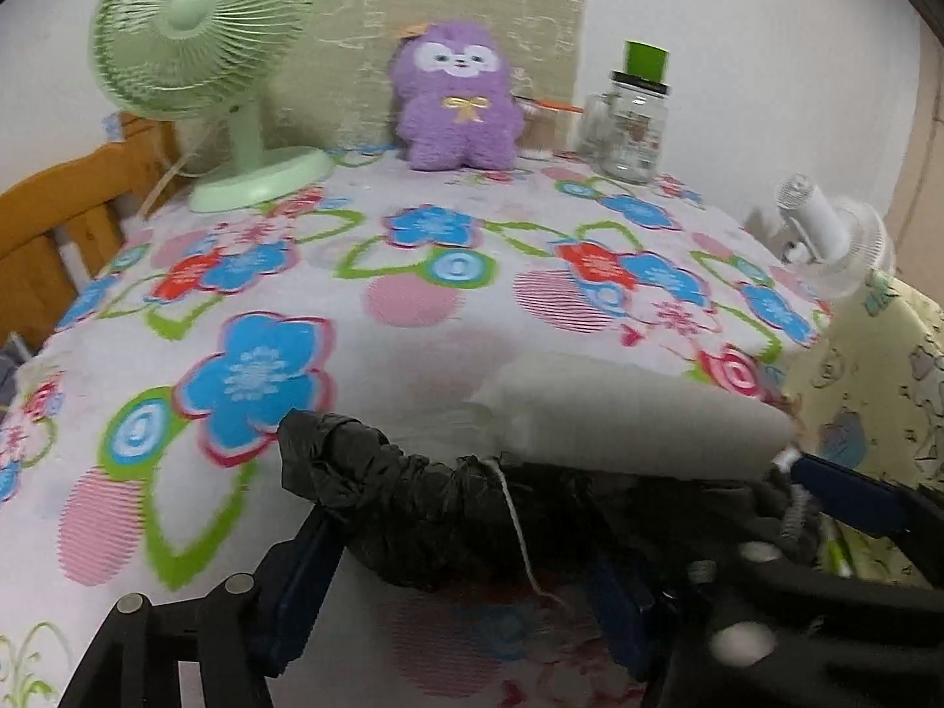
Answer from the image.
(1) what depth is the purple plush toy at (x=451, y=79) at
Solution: 327 mm
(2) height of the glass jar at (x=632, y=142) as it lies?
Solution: 124 mm
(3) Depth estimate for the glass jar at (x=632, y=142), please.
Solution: 373 mm
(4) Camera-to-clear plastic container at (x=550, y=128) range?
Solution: 405 mm
